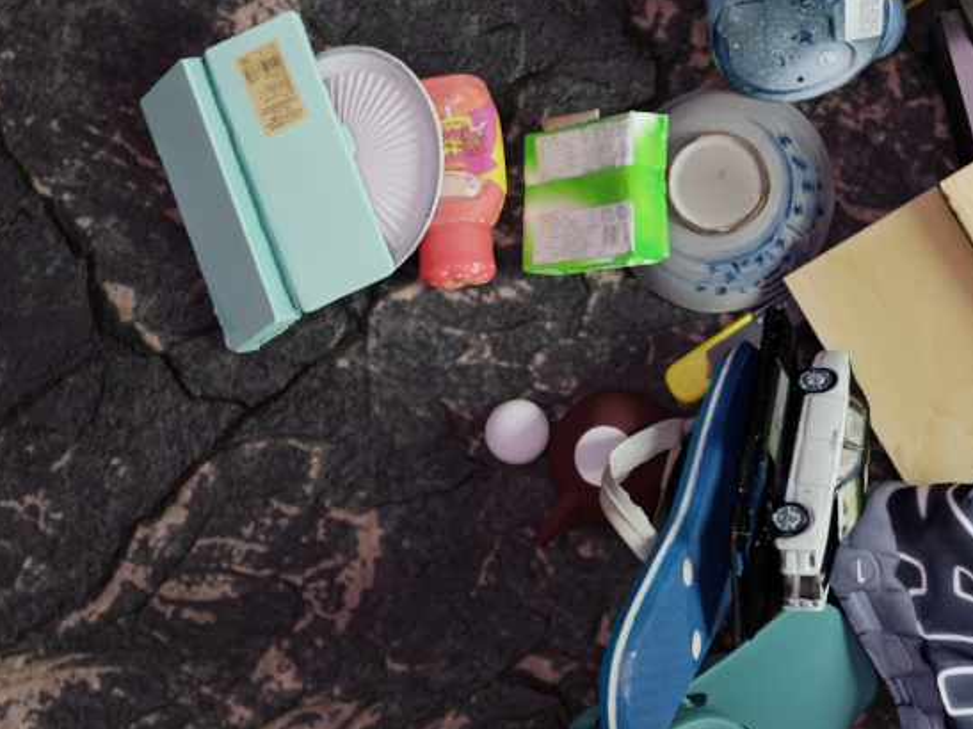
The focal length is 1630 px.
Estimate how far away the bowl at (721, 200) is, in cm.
103.7
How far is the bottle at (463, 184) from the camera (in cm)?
104.9
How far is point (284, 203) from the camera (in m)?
1.012
